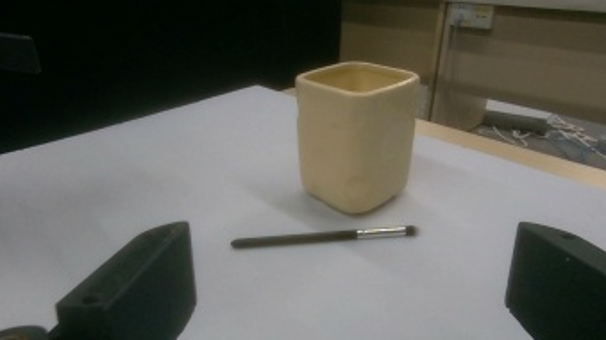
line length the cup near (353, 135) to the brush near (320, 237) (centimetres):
8.6
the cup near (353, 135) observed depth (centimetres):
29.9
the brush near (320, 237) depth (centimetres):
32.2
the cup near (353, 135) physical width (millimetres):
99
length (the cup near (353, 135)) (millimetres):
143
